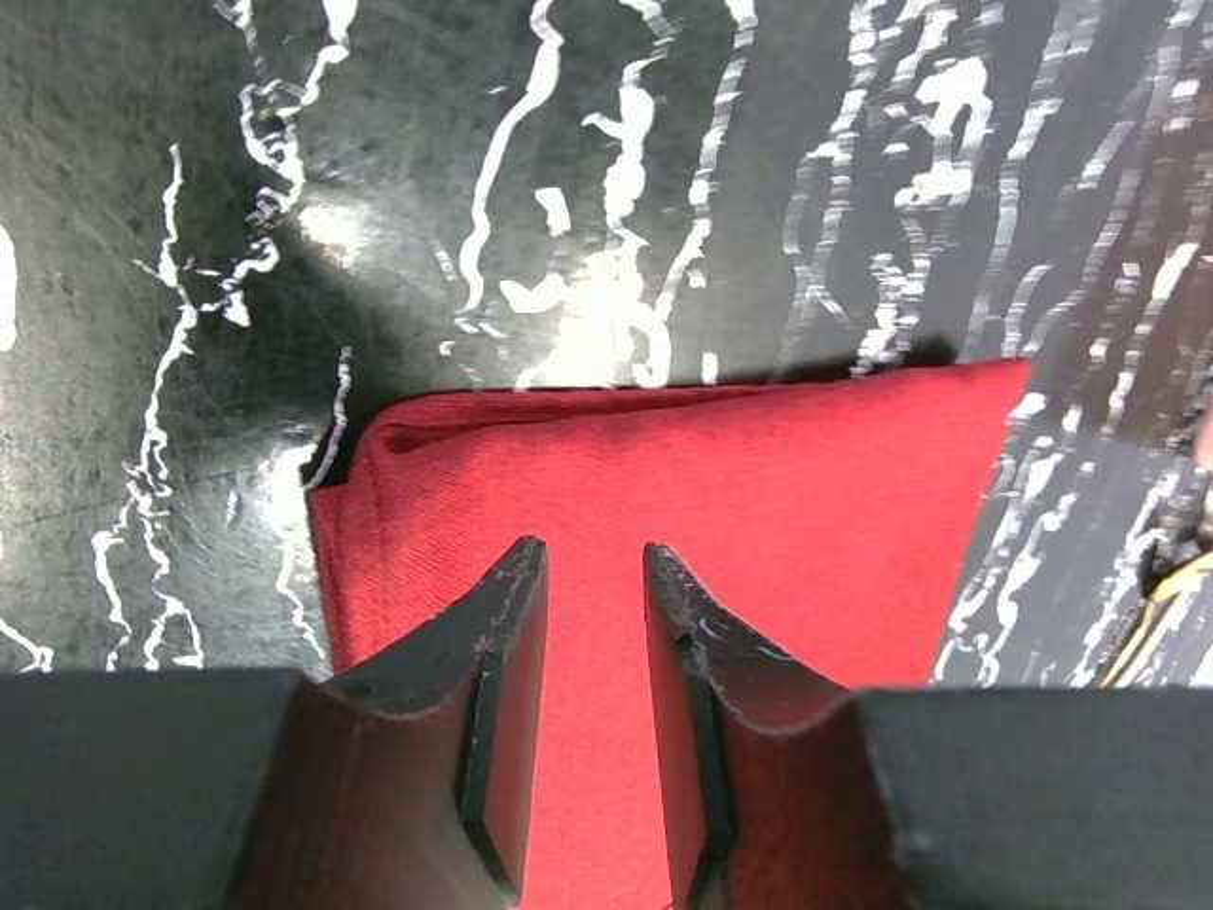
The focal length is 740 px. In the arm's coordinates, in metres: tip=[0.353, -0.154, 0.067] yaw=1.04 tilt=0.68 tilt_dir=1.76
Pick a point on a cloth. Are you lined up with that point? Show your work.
Cloth: pixel (819, 503)
Going straight down, the gripper lands at: (507, 474)
Error right in the picture ≈ 0.109 m
Error up in the picture ≈ -0.035 m
Picture right, in the arm's axes = (cos(yaw), sin(yaw)) = (cos(1.04), sin(1.04)) = (0.506, 0.862)
Picture up, in the arm's axes = (-sin(yaw), cos(yaw)) = (-0.862, 0.506)
Move = error right · picture right + error up · picture up = 0.109 · (0.506, 0.862) + (-0.035) · (-0.862, 0.506) = (0.085, 0.076) m
New position = tip + move = (0.353, -0.154) + (0.085, 0.076) = (0.438, -0.078) m
Length of the move = √(0.085² + 0.076²) = 0.114 m
Lined up (within 0.02 m)? 0.114 ≥ 0.02, so no
